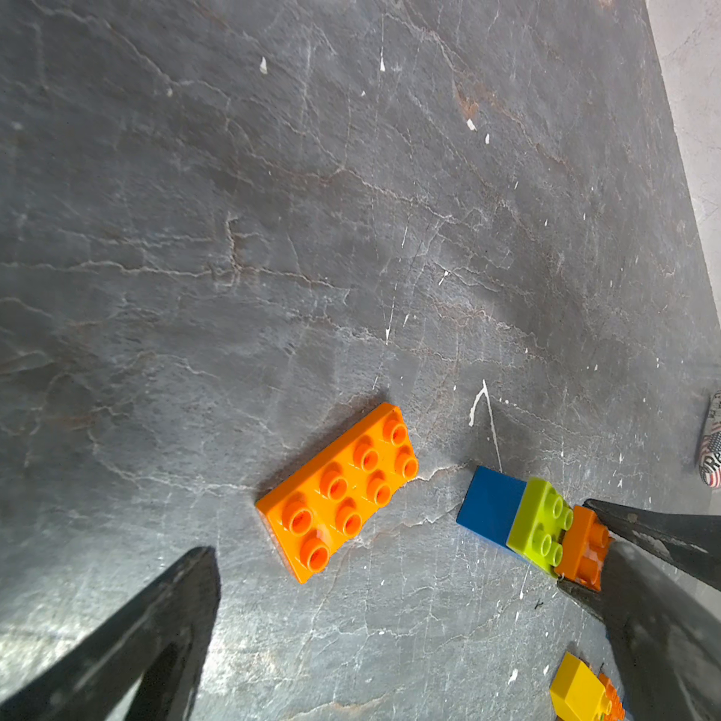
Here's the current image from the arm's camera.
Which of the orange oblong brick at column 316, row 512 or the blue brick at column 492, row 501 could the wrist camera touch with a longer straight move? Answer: the blue brick
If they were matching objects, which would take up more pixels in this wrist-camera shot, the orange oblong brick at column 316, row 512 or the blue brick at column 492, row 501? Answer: the orange oblong brick
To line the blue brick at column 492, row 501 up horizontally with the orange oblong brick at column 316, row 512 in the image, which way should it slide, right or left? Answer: left
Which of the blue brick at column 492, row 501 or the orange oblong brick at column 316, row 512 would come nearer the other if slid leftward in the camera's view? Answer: the blue brick
